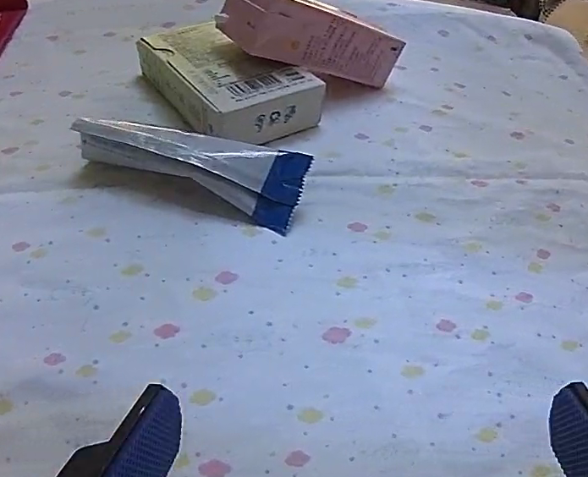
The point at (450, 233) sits 265 millimeters from the camera.
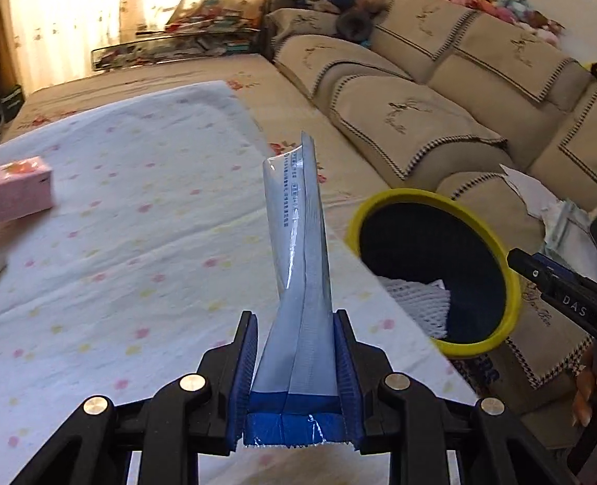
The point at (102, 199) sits 260 millimeters from the camera.
